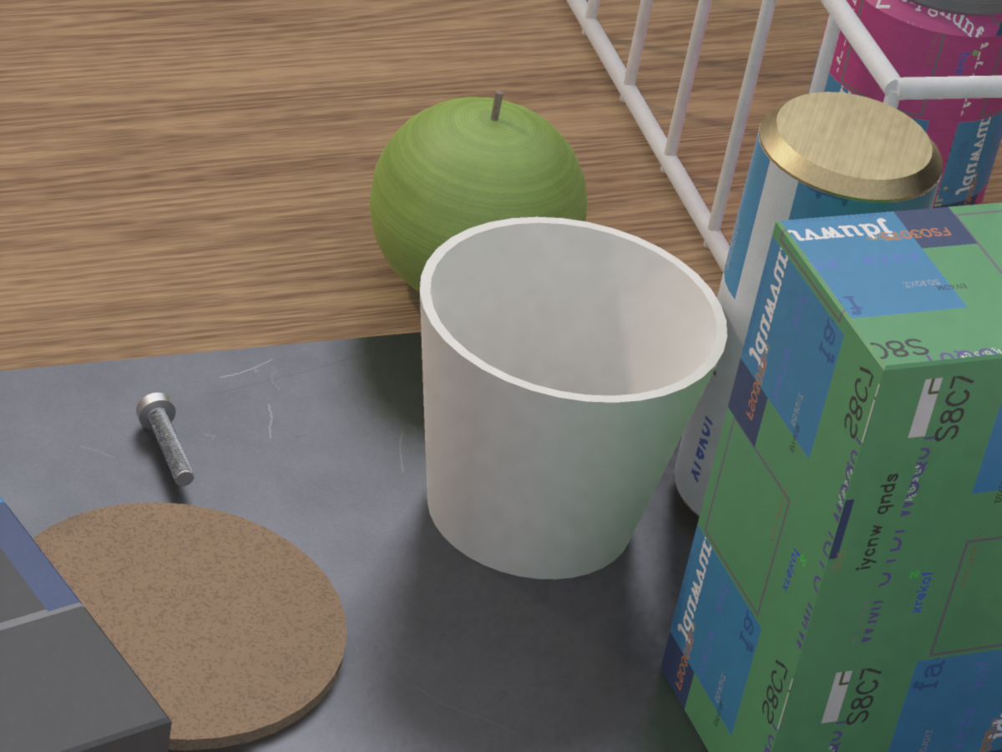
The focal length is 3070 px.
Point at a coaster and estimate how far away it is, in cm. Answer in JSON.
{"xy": [205, 615], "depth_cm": 85.9}
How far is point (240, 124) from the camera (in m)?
1.07
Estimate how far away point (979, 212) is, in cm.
80.3
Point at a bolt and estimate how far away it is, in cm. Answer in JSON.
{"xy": [159, 421], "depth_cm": 91.8}
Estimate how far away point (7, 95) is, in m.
1.06
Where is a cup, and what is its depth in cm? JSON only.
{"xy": [564, 332], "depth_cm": 92.9}
